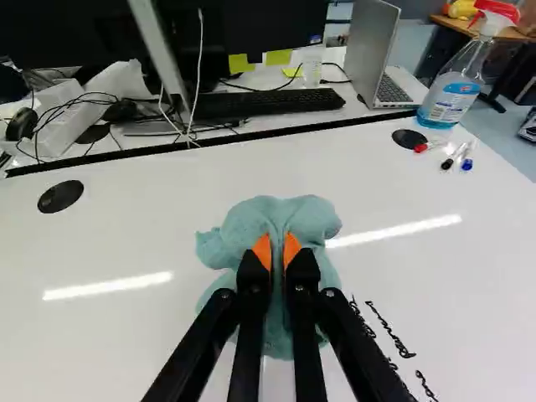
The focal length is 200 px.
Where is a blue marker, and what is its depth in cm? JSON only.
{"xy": [466, 164], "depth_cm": 45.1}
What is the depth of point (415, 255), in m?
0.34
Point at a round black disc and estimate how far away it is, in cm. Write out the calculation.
Pixel: (409, 139)
Opposite edges: (393, 132), (419, 143)
Span in the image = sqrt((419 - 393)^2 + (143 - 132)^2) = 28 px
Real span: about 7.0 cm
Depth = focal length * real span / span in the image = 200 * 7.0 / 28 = 50.0 cm
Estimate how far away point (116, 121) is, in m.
0.54
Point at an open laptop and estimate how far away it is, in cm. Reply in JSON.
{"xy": [374, 59], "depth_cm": 54.1}
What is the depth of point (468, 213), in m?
0.39
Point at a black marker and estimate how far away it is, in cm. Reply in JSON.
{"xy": [448, 163], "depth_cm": 45.3}
